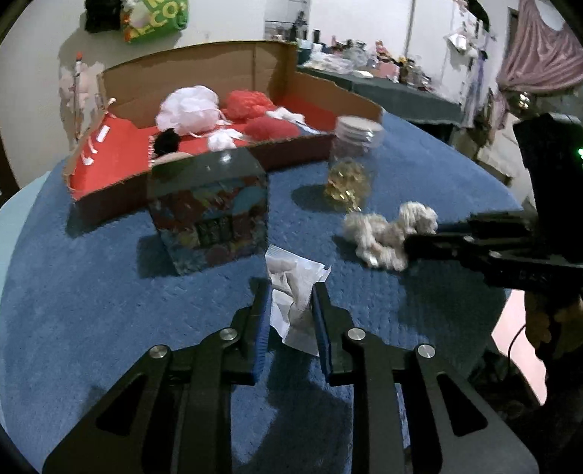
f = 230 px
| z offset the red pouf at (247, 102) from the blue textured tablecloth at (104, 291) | 7.3 inches |
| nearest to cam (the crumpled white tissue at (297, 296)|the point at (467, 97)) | The crumpled white tissue at (297, 296) |
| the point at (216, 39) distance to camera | 33.5 inches |
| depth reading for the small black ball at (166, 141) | 9.2 inches |
